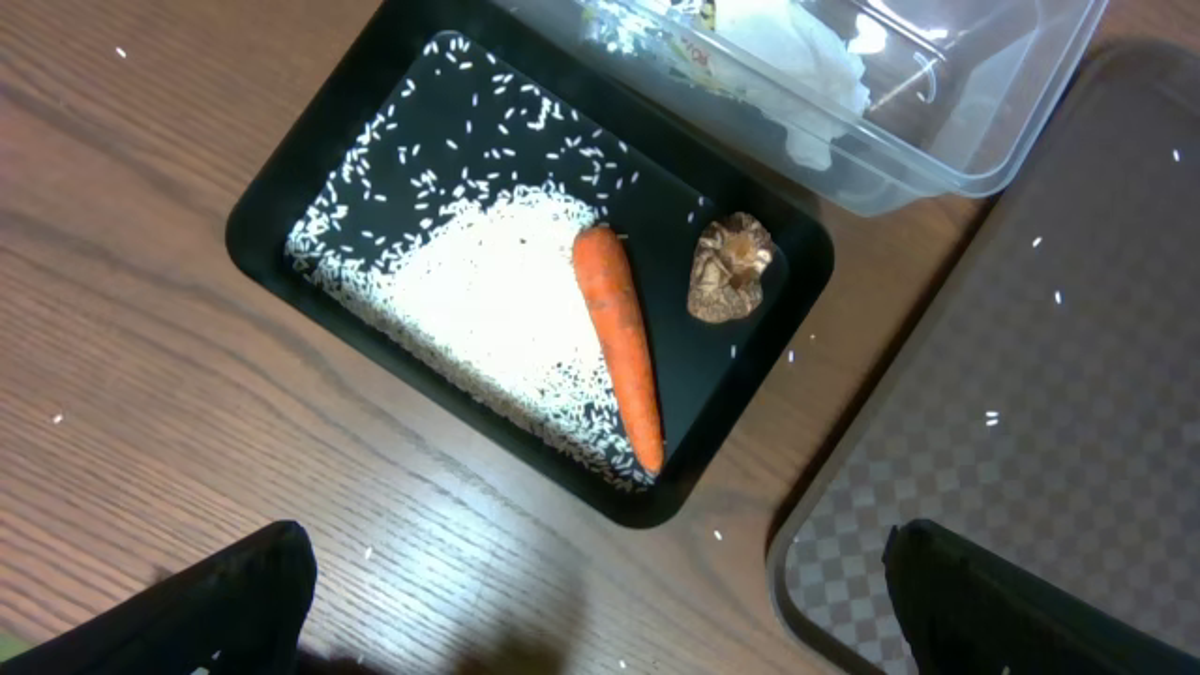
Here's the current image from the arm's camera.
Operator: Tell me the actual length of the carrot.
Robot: 13.1 cm
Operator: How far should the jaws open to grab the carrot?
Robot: 2.4 cm
